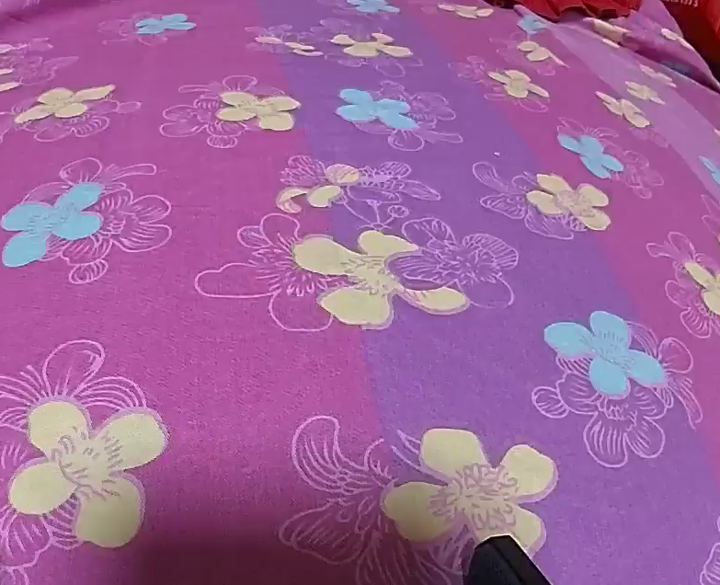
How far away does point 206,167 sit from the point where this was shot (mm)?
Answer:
~199 millimeters
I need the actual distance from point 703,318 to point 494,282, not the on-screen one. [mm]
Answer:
~97 millimeters
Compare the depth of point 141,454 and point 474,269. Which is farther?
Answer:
point 474,269
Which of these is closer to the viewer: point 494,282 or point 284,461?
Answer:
point 284,461
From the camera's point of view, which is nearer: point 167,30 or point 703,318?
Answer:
point 703,318
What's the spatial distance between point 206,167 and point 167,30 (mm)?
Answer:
~160 millimeters
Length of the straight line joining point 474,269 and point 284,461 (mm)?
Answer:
~94 millimeters
